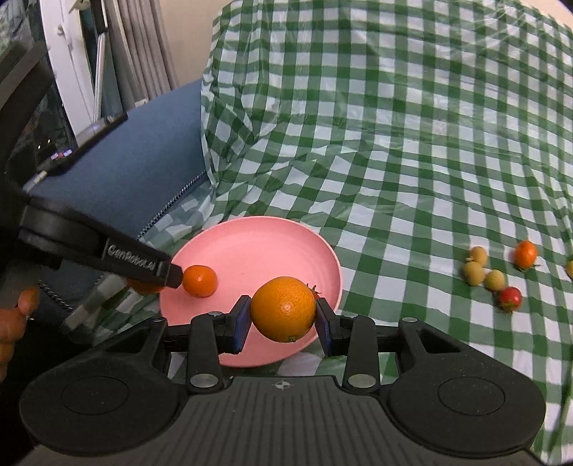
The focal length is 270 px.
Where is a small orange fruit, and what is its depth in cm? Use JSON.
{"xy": [283, 306], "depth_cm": 12.1}
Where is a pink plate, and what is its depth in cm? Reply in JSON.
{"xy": [247, 251], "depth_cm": 33.1}
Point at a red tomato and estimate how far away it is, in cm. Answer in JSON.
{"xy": [510, 296], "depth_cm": 22.0}
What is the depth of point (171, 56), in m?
0.793
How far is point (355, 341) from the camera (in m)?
0.078
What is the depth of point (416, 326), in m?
0.083
